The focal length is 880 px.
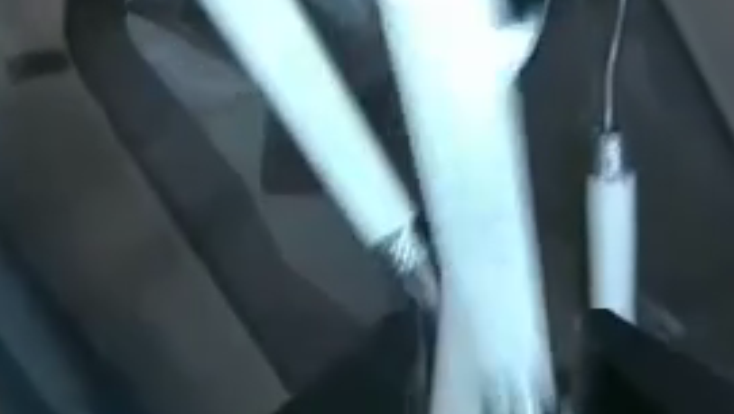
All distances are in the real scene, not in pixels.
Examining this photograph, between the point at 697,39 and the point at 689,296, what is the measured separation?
2.36 inches

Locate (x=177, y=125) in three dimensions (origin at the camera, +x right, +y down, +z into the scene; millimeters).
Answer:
(-43, -19, 204)

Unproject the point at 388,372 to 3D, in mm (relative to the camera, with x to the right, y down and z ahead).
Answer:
(2, 16, 86)

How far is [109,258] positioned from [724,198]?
14.4 centimetres

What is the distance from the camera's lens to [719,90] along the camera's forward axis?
192mm

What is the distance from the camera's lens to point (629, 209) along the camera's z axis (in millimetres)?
192

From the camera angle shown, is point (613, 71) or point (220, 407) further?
point (220, 407)

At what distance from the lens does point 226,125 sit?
203 mm

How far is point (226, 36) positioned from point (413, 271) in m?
0.066

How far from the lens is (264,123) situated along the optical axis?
20.1 cm

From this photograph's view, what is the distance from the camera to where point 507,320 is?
7.48 inches

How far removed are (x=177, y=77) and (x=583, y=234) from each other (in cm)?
9.9

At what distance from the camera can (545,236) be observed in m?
0.203

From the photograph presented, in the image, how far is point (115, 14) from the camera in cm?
19.9

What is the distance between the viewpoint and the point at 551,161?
0.199 m

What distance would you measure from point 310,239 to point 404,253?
2.3 centimetres

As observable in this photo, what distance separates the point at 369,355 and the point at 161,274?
130mm

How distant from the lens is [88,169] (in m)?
0.208

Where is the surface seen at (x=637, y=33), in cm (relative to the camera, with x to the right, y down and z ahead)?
(6.0, -3.8, 19.1)
